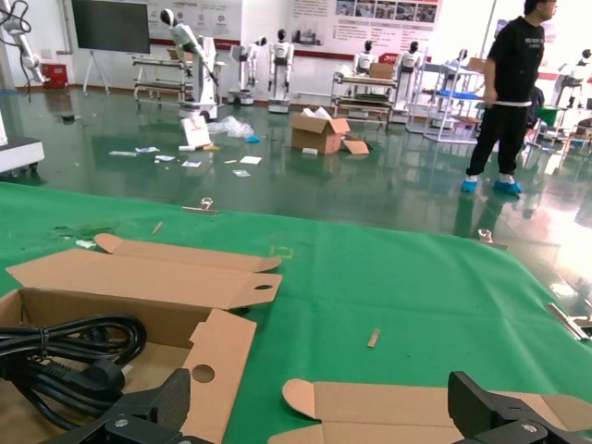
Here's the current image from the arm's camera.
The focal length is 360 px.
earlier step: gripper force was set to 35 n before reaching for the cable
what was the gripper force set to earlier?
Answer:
35 n
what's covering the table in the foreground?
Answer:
the table is covered with a green cloth or mat.
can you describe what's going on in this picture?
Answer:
a green-covered table in front holds opened cardboard boxes, one with coiled black cables inside. behind it is a big room with a shiny green floor, some litter and another open box, and several white and black robots along the back. someone in dark clothes and blue shoe covers stands on the right.
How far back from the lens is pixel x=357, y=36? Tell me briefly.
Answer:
Maybe 5.57 m.
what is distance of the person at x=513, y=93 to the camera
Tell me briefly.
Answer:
About 2.74 m.
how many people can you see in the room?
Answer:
there's one person, standing over on the right.
